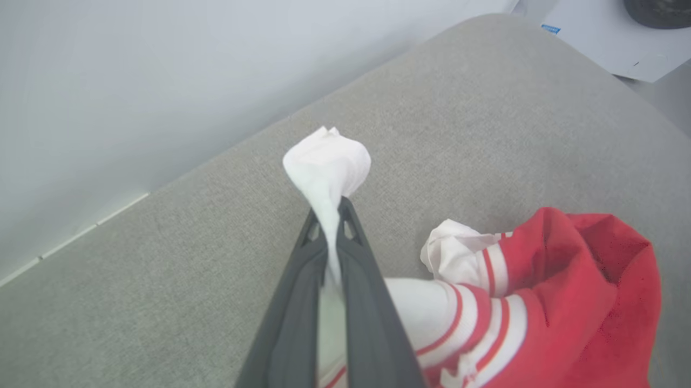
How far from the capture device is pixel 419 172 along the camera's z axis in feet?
0.868

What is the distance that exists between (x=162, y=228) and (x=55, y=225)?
258 millimetres

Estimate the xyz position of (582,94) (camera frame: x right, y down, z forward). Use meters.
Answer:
(0.340, -0.130, 0.359)

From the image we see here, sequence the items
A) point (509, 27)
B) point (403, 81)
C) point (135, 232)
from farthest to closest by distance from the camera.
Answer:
1. point (509, 27)
2. point (403, 81)
3. point (135, 232)

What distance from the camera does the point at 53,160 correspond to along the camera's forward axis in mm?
283

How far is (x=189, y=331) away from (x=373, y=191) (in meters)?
0.185

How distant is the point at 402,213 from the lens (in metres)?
0.242

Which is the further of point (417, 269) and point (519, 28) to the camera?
point (519, 28)

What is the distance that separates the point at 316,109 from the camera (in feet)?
1.008

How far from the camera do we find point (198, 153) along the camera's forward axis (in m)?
0.419

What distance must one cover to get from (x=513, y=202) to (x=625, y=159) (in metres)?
0.198

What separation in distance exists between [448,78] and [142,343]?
0.413 m

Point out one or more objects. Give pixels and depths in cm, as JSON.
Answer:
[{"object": "white sheet", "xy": [609, 32], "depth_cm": 81.3}]

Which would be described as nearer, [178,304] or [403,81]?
[178,304]

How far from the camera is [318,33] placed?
0.409 m

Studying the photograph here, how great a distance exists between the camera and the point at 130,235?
0.736ft

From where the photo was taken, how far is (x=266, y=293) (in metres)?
0.203

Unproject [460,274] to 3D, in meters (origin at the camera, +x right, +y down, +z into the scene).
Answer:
(0.079, 0.061, 0.178)
